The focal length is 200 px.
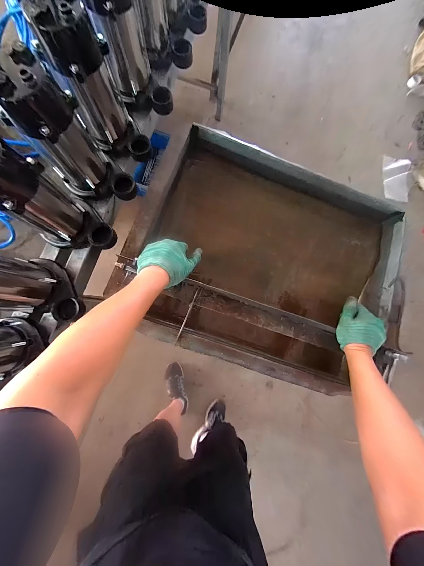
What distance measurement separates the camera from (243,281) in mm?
788

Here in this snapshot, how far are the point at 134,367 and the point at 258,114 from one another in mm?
2130

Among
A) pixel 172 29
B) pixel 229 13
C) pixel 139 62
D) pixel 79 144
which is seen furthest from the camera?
pixel 229 13

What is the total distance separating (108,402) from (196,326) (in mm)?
1000

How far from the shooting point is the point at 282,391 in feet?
4.15

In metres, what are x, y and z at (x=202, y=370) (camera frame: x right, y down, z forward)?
(-0.058, 0.552, 1.250)

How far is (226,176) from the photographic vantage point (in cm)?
71.5

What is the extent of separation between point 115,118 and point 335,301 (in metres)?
0.84

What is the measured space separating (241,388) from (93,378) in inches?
48.51

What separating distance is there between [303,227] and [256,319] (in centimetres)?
41.0

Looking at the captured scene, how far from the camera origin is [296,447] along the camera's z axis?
4.009 ft

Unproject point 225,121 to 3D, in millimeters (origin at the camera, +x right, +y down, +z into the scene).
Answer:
(110, -1308, 1607)

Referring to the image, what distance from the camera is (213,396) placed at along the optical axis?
4.152ft

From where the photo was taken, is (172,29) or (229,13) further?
(229,13)

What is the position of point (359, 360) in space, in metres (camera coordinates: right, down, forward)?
(0.318, 0.167, 0.425)

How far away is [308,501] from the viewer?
1132mm

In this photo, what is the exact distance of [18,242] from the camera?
46.6 cm

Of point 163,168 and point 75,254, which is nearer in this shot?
point 75,254

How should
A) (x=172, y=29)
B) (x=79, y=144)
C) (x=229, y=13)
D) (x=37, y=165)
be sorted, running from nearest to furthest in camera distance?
1. (x=37, y=165)
2. (x=79, y=144)
3. (x=172, y=29)
4. (x=229, y=13)

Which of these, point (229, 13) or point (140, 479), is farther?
point (229, 13)

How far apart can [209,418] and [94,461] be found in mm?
658

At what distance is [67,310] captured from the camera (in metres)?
0.43

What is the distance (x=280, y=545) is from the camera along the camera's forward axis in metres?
1.10
